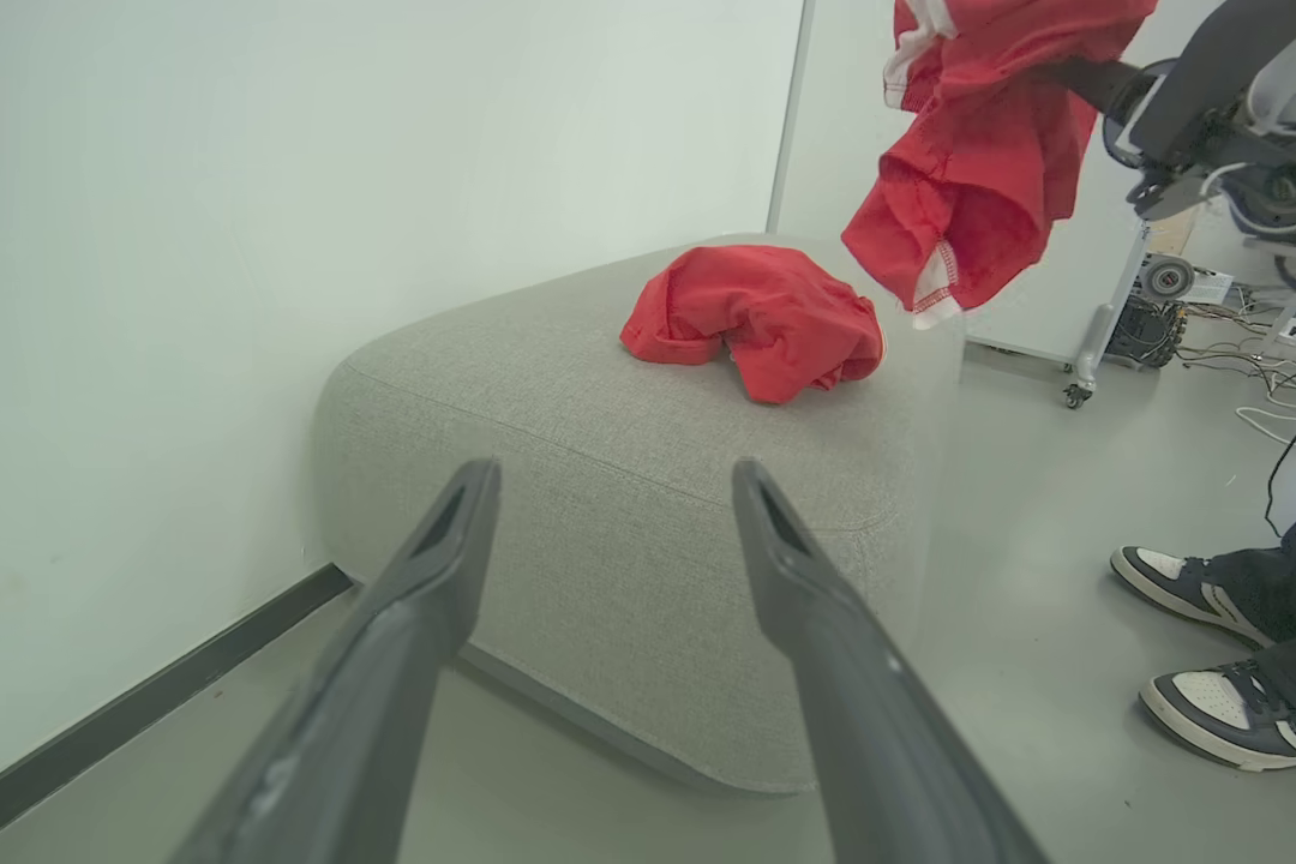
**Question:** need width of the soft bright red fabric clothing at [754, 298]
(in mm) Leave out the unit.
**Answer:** 109

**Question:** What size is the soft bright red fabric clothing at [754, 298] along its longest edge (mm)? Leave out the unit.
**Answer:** 206

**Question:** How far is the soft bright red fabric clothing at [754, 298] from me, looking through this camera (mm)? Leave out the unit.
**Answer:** 454

